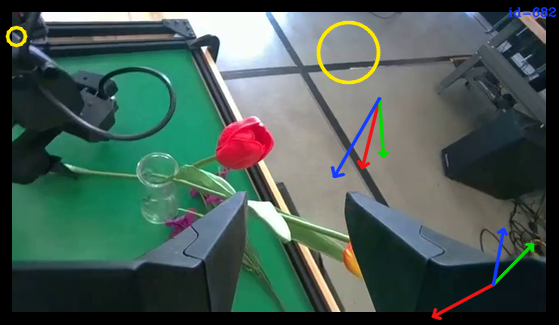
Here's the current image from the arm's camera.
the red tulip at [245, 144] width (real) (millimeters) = 43
